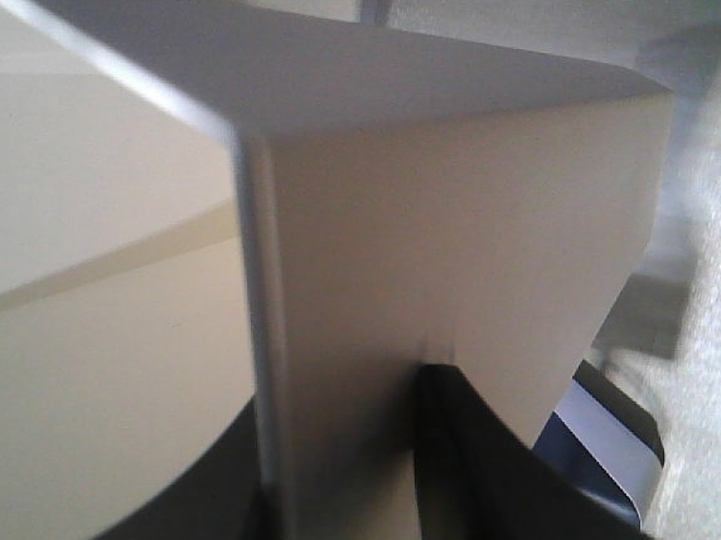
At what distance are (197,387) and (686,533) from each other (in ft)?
2.216

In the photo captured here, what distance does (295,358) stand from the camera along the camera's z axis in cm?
9.0

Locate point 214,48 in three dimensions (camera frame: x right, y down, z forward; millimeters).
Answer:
(-28, -43, 121)

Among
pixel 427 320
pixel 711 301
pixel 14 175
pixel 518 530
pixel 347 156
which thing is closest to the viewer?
pixel 518 530

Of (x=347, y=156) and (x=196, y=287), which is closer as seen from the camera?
(x=347, y=156)

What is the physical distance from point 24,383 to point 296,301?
0.988 ft

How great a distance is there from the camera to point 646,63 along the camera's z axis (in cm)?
70.0

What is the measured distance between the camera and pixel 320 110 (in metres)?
0.096

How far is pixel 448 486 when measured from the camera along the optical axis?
9.1 centimetres

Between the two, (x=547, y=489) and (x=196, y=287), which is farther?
(x=196, y=287)

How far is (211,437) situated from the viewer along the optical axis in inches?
13.11

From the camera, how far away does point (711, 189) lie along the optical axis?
2.272 feet

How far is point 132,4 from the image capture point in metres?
0.141

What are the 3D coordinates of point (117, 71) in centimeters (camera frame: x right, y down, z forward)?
(-3.6, -3.0, 9.3)

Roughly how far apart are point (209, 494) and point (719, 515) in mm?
858

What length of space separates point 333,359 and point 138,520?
0.039 m

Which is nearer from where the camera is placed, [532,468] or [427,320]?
[532,468]

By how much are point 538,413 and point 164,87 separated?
0.188m

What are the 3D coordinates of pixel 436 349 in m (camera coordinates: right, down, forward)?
(0.016, 0.017, 0.131)

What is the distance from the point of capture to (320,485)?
104 mm

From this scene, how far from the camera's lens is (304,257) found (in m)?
0.089

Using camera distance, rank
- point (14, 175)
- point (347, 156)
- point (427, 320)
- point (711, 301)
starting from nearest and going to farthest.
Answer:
point (347, 156)
point (427, 320)
point (14, 175)
point (711, 301)

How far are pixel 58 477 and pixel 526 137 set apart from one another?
26.1cm
